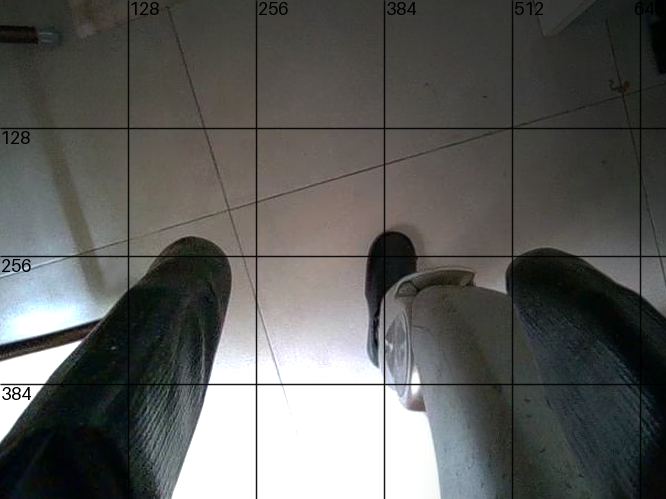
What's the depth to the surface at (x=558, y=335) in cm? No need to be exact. 8
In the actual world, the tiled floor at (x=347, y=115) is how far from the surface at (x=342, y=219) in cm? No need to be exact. 14
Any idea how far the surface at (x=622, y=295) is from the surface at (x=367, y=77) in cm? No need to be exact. 57
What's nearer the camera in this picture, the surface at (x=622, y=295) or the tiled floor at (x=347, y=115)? surface at (x=622, y=295)
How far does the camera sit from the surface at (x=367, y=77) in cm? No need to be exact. 59
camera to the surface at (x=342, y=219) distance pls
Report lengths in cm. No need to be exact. 62
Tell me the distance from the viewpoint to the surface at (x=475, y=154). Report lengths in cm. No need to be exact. 60
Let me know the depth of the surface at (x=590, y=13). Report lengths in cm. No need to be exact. 54
